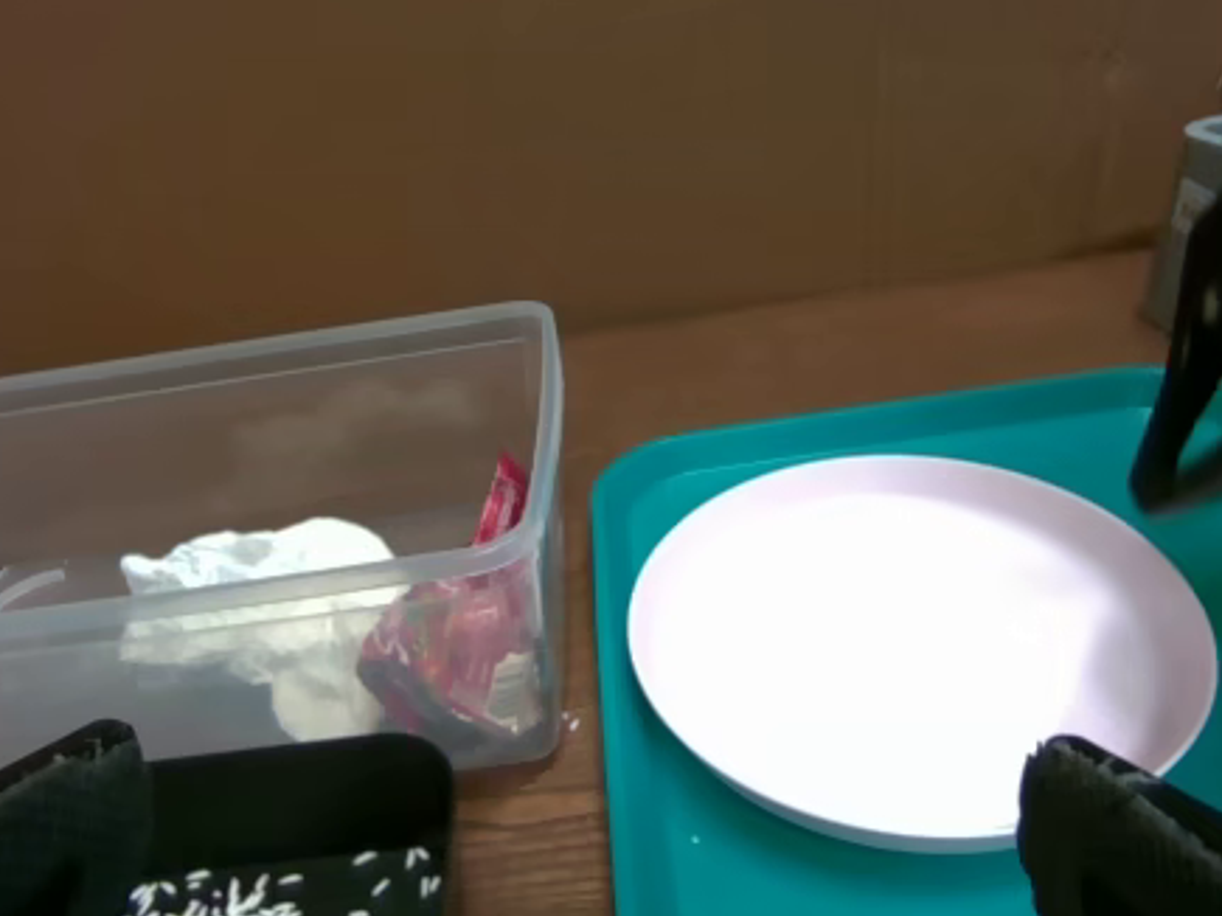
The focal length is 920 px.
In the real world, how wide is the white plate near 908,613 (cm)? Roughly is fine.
about 18 centimeters
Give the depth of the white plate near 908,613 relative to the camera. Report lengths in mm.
about 333 millimeters
